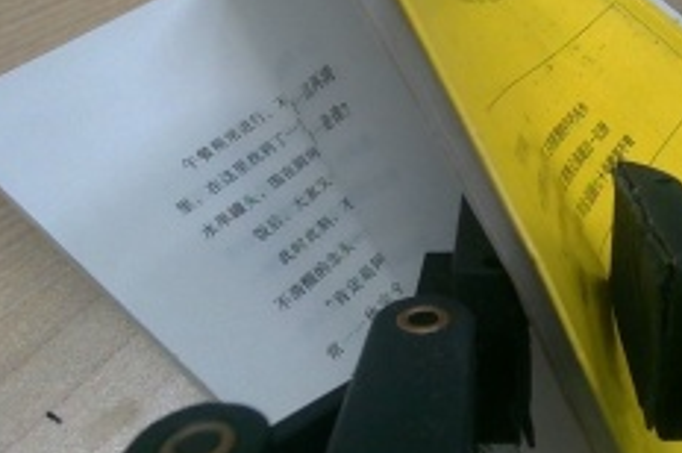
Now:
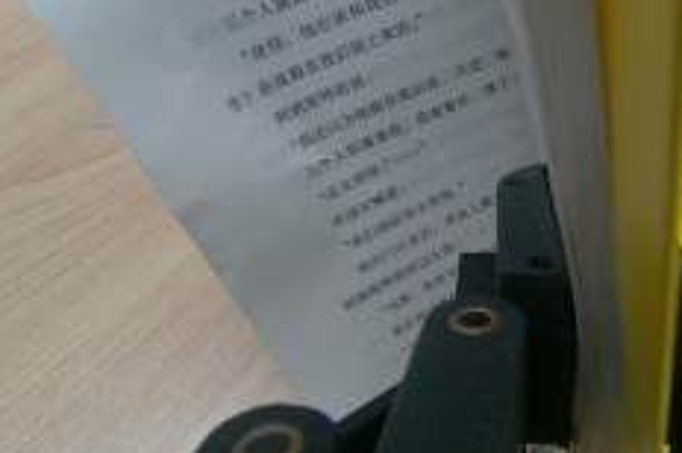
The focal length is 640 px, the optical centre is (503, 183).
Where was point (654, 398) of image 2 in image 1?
on the gripper
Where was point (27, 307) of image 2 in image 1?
out of view
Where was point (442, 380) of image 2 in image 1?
on the gripper
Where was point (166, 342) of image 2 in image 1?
out of view
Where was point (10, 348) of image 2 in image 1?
out of view
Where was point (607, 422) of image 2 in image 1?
on the gripper
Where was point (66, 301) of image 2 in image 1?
out of view
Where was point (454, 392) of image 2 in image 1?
on the gripper
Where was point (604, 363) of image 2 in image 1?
on the gripper
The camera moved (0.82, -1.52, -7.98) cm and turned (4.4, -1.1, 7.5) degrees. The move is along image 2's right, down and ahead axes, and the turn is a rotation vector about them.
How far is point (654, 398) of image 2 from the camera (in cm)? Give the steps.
Match in image 1: it moves with the camera, so can't triangulate
Depth ≈ 7.6 cm
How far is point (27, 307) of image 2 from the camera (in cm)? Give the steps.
Match in image 1: out of view, so can't triangulate
Depth ≈ 19.9 cm
